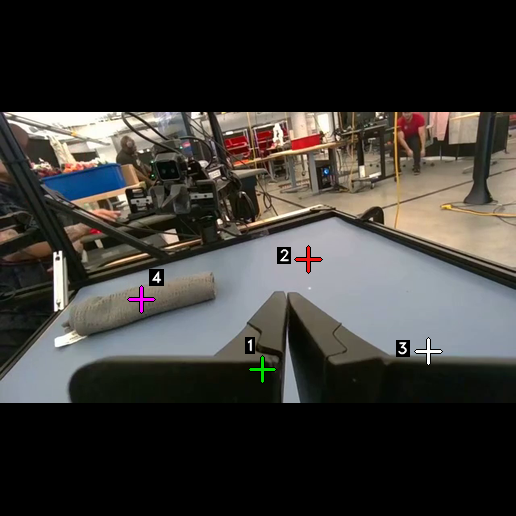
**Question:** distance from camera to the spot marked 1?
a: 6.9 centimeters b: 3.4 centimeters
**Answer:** b

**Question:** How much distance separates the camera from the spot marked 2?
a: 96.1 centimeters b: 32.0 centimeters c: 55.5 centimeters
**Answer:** c

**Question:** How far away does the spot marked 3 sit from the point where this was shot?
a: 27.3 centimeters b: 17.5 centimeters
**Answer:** a

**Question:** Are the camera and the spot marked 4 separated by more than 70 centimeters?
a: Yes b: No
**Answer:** b

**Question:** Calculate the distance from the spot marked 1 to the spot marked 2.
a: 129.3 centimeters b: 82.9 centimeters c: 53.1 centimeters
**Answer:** c

